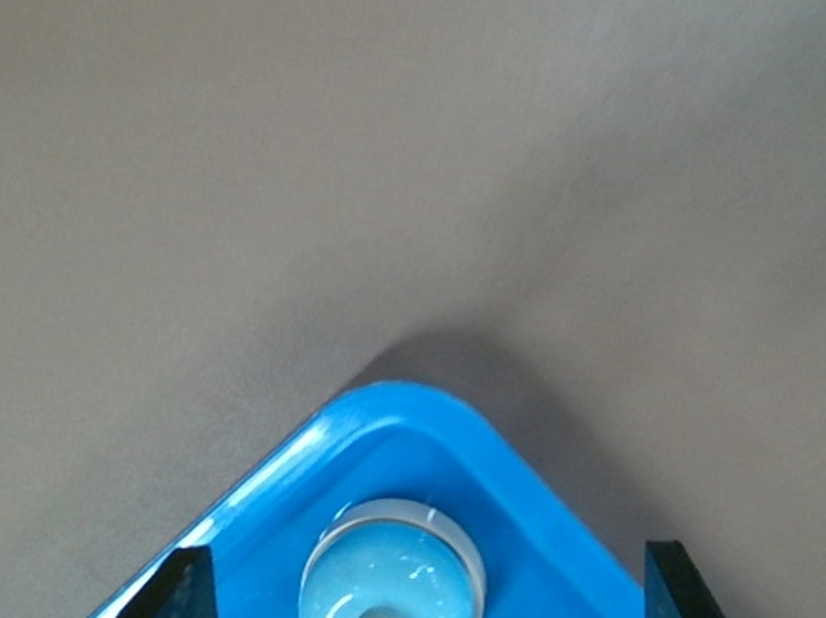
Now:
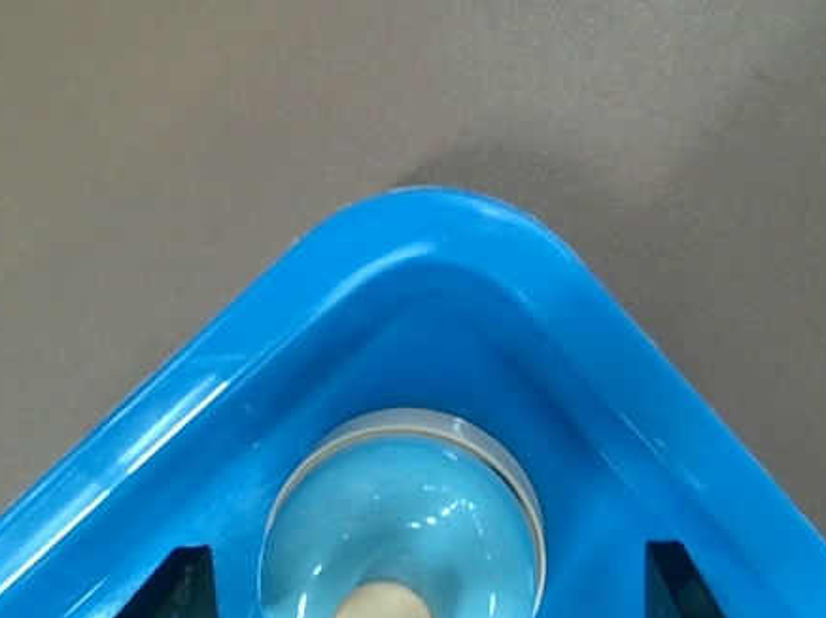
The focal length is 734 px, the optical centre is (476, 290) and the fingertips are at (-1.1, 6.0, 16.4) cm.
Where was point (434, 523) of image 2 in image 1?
[407, 581]
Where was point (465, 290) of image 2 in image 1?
[429, 435]
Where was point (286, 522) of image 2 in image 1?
[314, 577]
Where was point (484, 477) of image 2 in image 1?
[441, 551]
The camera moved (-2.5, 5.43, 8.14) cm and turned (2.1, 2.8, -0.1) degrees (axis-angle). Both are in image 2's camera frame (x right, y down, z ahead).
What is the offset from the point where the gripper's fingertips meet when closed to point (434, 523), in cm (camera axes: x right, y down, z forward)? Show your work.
In image 1: (407, 581)
Lens distortion: small
Corrected for the turn = (407, 581) rotated by (-2.1, -2.8, 0.1) degrees = (369, 614)
Parallax in y = 614 - 523 = 91 px
Pixels from centre = 614 - 290 = 324 px
Depth = (focal length · move down - pixels from centre · move ahead) / parallax = (734 · 5.43 - 324 · 8.14) / 91 = (3985.62 - 2637.36) / 91 = 1348.26 / 91 = 14.8 cm
Right of the camera = (x - centre x) · depth / focal length = (434 - 476) · 14.8 / 734 = -0.8 cm
Down from the camera = (y - centre y) · depth / focal length = (523 - 290) · 14.8 / 734 = 4.7 cm
From the fingertips = (right, down, depth) - fingertips = (-0.8, 4.7, 14.8) - (-1.1, 6.0, 16.4) = (0.3, -1.3, -1.6) cm
Between the fingers? maybe
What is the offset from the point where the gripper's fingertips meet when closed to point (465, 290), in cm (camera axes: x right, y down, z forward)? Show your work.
In image 1: (429, 435)
Lens distortion: small
Corrected for the turn = (429, 435) rotated by (-2.1, -2.8, 0.1) degrees = (392, 464)
Parallax in y = 464 - 290 = 174 px
Pixels from centre = 464 - 290 = 174 px
Depth = (focal length · move down - pixels from centre · move ahead) / parallax = (734 · 5.43 - 174 · 8.14) / 174 = (3985.62 - 1416.36) / 174 = 2569.26 / 174 = 14.8 cm
Right of the camera = (x - centre x) · depth / focal length = (465 - 476) · 14.8 / 734 = -0.2 cm
Down from the camera = (y - centre y) · depth / focal length = (290 - 290) · 14.8 / 734 = 0.0 cm
From the fingertips = (right, down, depth) - fingertips = (-0.2, 0.0, 14.8) - (-1.1, 6.0, 16.4) = (0.9, -6.0, -1.6) cm
Between the fingers? no
